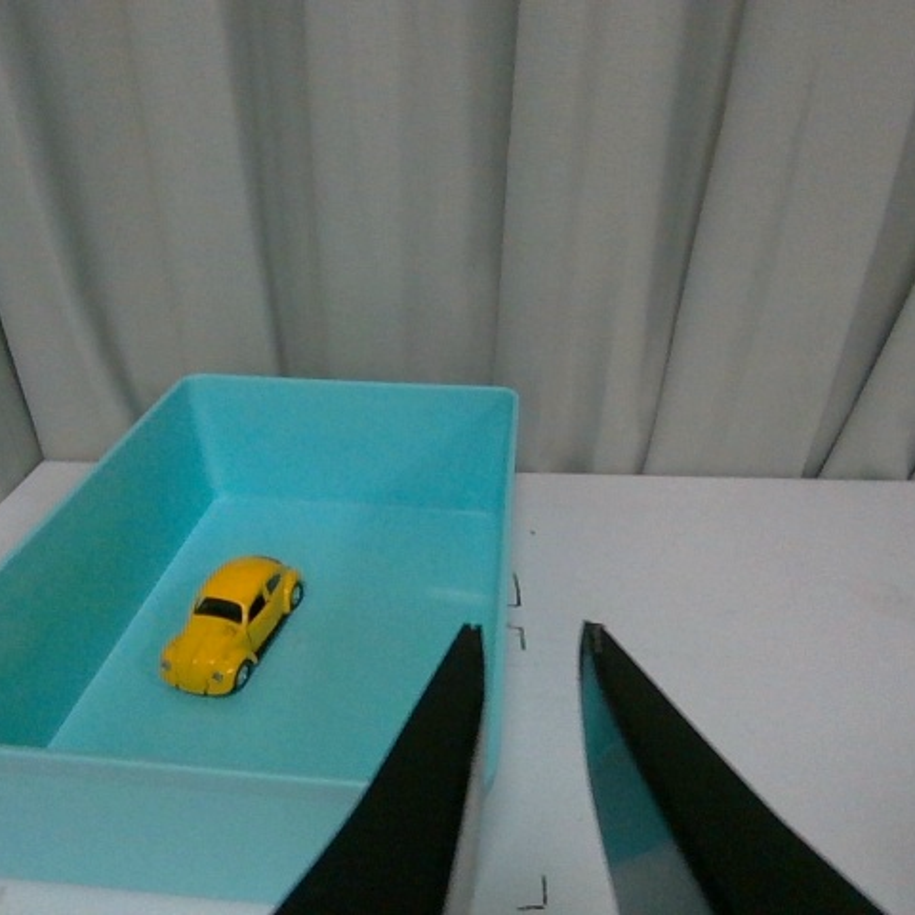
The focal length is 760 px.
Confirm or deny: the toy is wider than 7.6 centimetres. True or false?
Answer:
False
